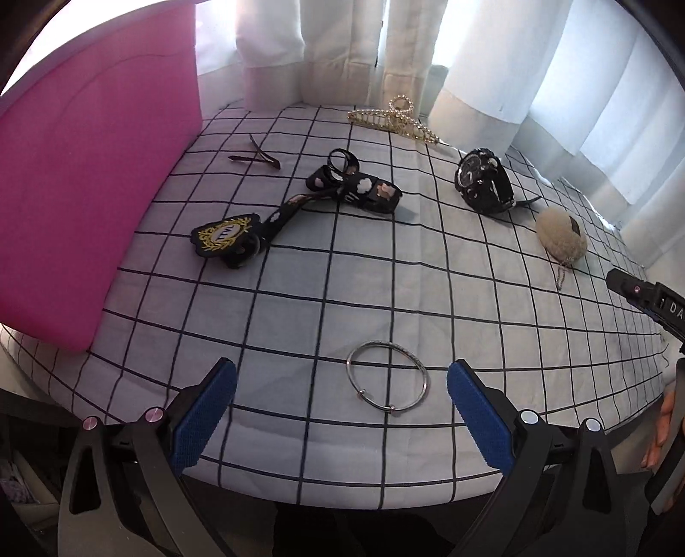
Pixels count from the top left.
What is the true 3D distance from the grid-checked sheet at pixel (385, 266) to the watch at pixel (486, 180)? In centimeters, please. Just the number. 13.2
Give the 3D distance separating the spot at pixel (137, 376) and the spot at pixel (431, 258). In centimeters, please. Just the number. 24.1
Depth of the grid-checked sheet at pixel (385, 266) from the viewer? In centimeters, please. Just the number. 19.4
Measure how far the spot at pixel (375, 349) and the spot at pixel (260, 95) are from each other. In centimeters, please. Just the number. 33.1
